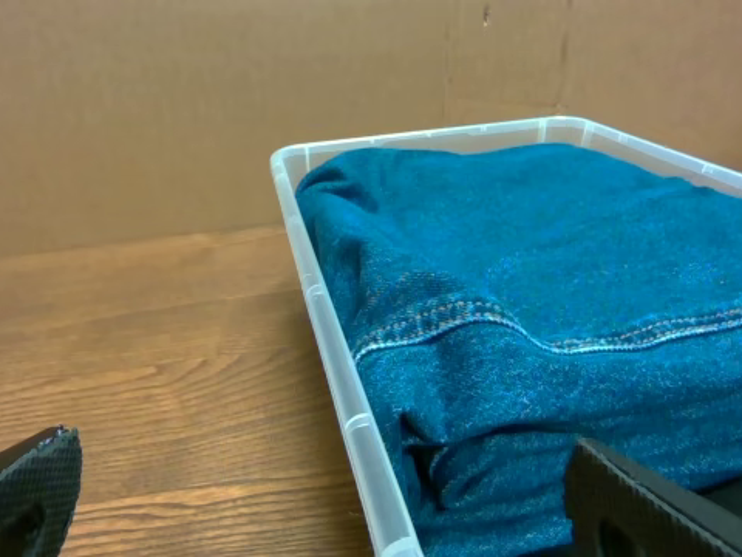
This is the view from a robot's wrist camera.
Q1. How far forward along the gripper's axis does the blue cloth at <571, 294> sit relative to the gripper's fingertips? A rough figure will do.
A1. 5 in

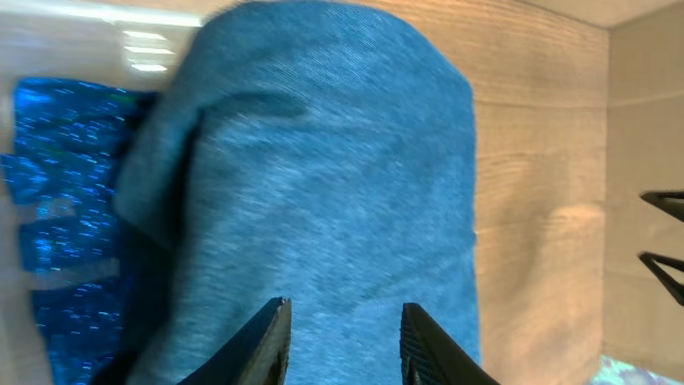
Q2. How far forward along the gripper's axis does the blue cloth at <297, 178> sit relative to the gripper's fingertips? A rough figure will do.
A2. 4 in

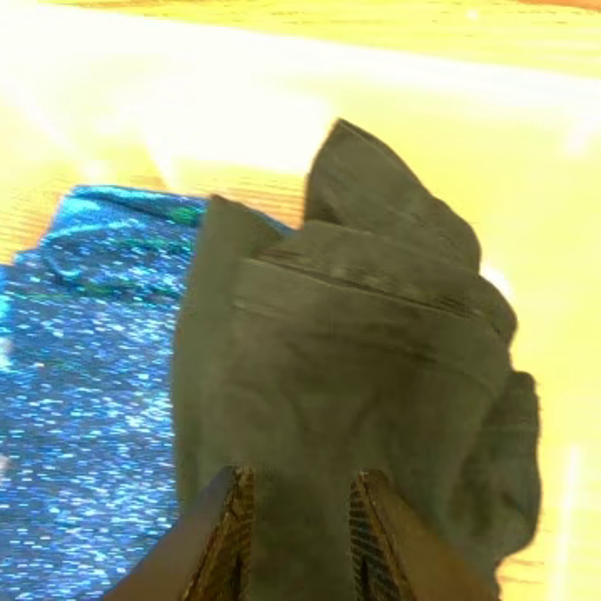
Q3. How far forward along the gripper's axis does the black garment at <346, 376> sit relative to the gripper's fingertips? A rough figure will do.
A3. 3 in

